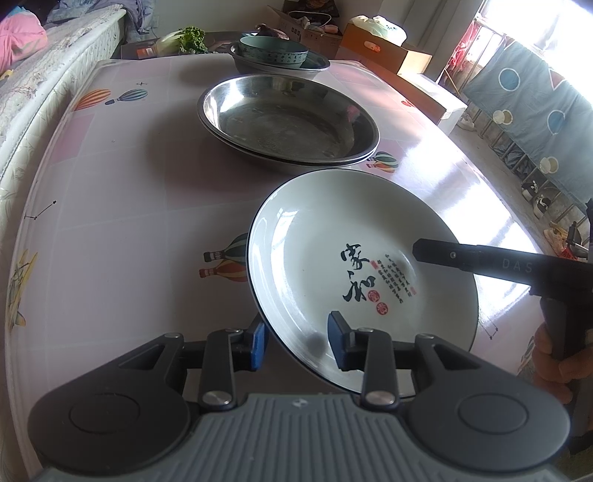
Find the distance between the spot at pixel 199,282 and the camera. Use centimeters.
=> 18.1
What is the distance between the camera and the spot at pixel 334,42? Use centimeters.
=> 130.3
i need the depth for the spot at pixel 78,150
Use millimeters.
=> 216
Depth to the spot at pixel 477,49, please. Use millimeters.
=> 1636
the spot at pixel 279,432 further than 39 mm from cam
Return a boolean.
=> True
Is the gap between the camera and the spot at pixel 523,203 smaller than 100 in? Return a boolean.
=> True
